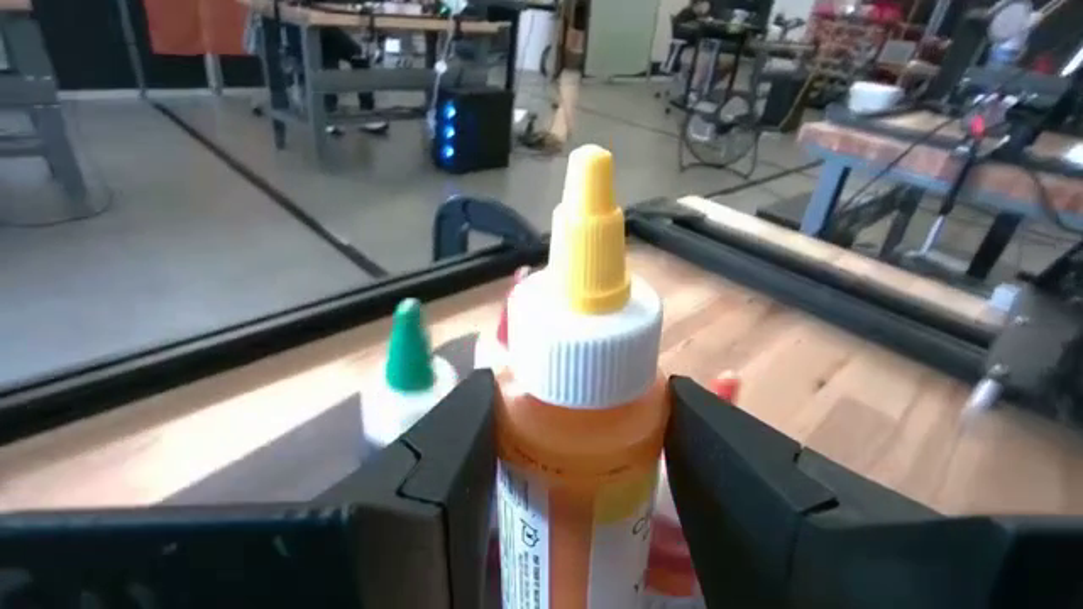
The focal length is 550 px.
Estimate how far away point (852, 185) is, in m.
1.327
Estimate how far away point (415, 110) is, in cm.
342.8
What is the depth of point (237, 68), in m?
3.984
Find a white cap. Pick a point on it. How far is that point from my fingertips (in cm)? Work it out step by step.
Where the fingertips would meet: pixel (595, 404), depth ≈ 11.0 cm
White cap: pixel (584, 356), depth ≈ 8.6 cm
Ahead = object depth - fingertip depth = 8.6 - 11.0 = -2.4 cm
Right of the fingertips ≈ -0.4 cm
Down from the fingertips ≈ -1.2 cm
Distance = √(ahead² + right² + down²) = √((-2.4)² + (-0.4)² + (-1.2)²) = 2.7 cm
